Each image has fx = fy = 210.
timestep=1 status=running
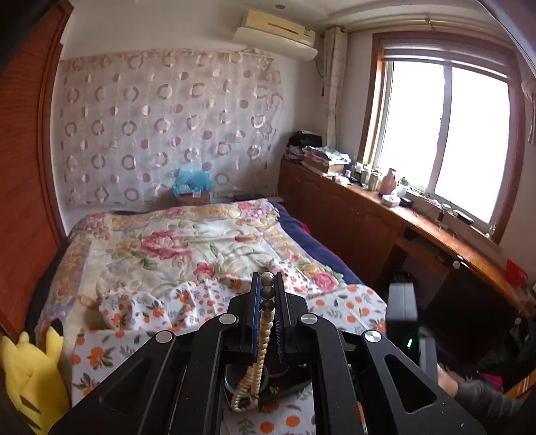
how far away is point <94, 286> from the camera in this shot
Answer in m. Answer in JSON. {"value_m": 0.61}
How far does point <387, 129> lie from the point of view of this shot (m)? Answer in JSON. {"value_m": 1.60}
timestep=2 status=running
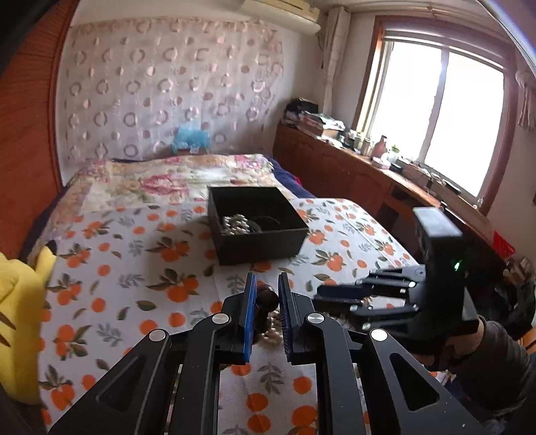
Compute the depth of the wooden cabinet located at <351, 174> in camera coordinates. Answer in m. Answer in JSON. {"value_m": 1.49}
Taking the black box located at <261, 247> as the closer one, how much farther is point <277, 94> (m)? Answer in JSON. {"value_m": 1.66}
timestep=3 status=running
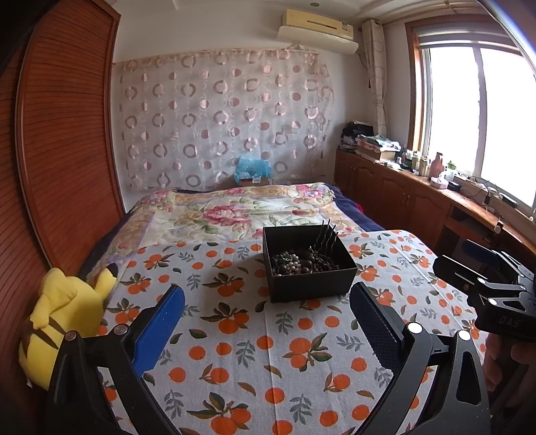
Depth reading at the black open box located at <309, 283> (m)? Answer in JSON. {"value_m": 0.28}
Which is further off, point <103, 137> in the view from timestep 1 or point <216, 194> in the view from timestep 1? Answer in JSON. {"value": "point <216, 194> in the view from timestep 1"}
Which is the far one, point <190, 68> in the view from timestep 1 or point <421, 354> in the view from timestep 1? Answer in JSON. {"value": "point <190, 68> in the view from timestep 1"}
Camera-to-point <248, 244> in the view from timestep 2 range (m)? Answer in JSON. {"value_m": 0.27}
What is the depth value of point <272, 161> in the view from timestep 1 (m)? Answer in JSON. {"value_m": 2.20}
